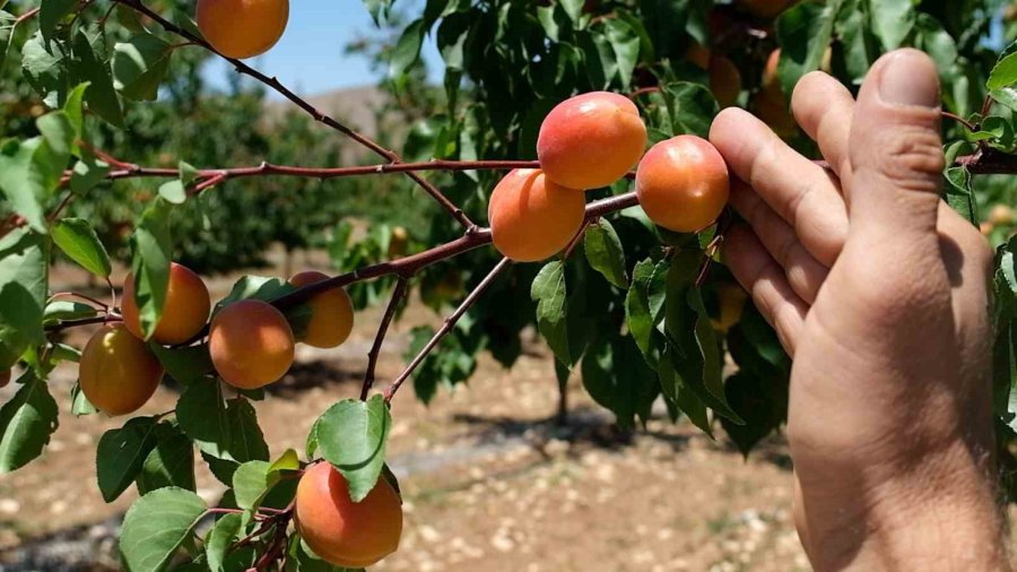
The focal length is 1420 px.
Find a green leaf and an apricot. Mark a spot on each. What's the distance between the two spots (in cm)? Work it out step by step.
Green leaf: at (151, 263), depth ≈ 55.2 cm
Apricot: at (591, 140), depth ≈ 61.9 cm
Difference in the image plane ≈ 18.3 cm
Depth difference = 61.9 - 55.2 = 6.7 cm
Straight-line distance = sqrt(difference in the image plane^2 + depth difference^2) = sqrt(18.3^2 + 6.7^2) = 19.5 cm
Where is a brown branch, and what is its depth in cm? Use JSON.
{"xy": [318, 173], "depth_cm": 61.9}
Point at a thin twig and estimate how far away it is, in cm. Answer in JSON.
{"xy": [446, 327], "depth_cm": 68.1}
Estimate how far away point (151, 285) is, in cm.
55.1
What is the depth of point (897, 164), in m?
0.551
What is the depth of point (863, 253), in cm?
56.1
